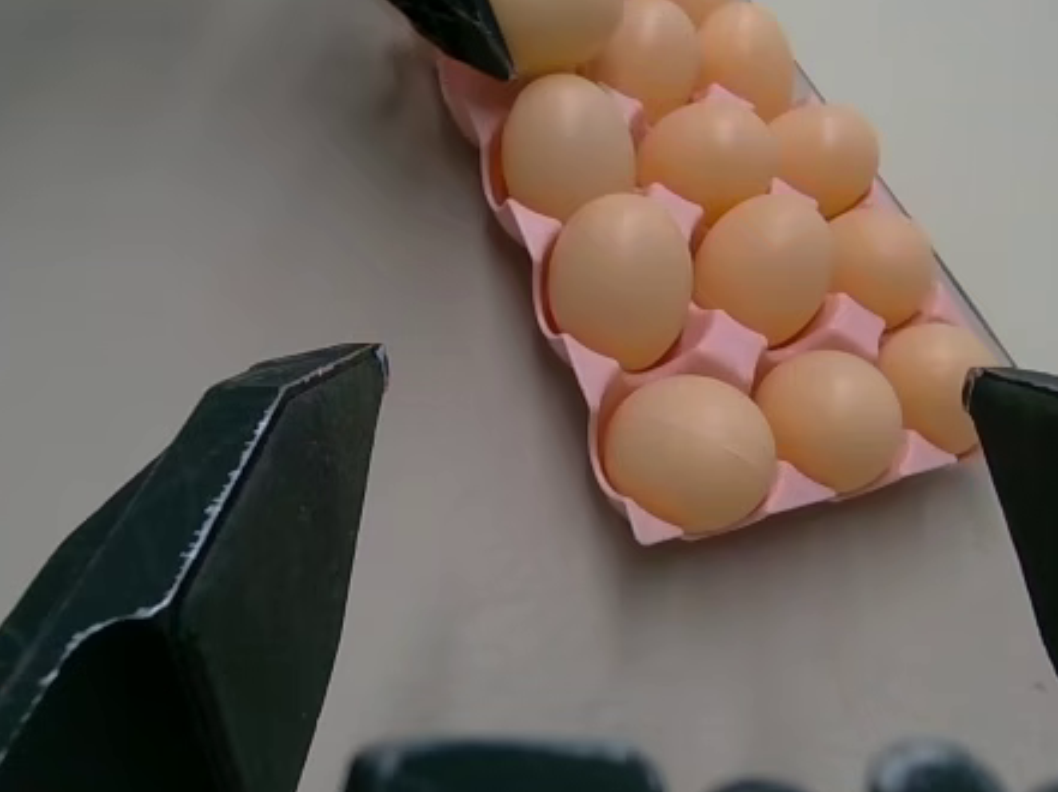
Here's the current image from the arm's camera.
Should the operator aim the camera further left or right to push the egg carton at (716, 346) out of the frame sooner?
A: right B: left
Answer: B
A person stands in front of the camera, facing it. Which of their hands, right or left, is farther from the egg carton at (716, 346)?
A: right B: left
Answer: A
Which way should the smooth tan-orange oval egg at (689, 454) be pushed to move it toward the middle of the photo, right or left?
A: left B: right
Answer: A
